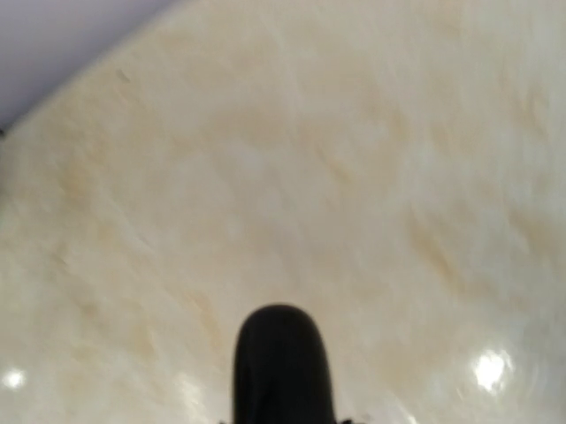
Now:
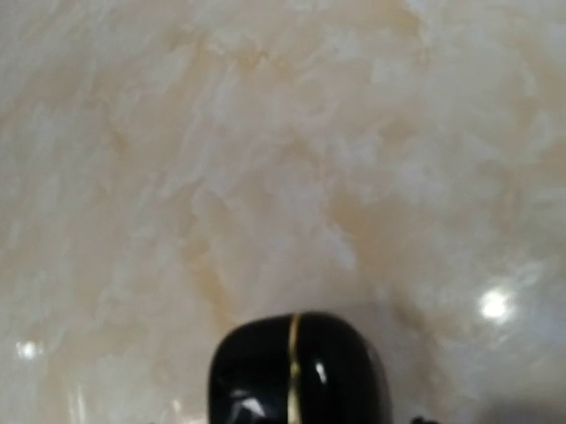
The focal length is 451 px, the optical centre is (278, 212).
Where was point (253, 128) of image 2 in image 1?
[454, 177]
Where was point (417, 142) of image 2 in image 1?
[556, 193]
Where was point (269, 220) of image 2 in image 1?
[474, 228]
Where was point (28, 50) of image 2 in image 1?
[205, 93]
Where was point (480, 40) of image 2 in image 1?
out of view
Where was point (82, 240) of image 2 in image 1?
[319, 237]
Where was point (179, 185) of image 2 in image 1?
[404, 206]
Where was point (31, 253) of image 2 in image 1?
[260, 245]
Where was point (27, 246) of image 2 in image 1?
[254, 240]
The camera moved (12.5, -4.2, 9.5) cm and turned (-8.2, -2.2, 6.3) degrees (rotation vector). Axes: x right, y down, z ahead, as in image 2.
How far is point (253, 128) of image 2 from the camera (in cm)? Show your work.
Match in image 1: (454, 177)
Lens distortion: too large to triangulate
Depth ≈ 16.6 cm
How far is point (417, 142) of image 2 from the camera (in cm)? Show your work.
Match in image 1: (556, 193)
Lens distortion: too large to triangulate
Depth ≈ 13.2 cm
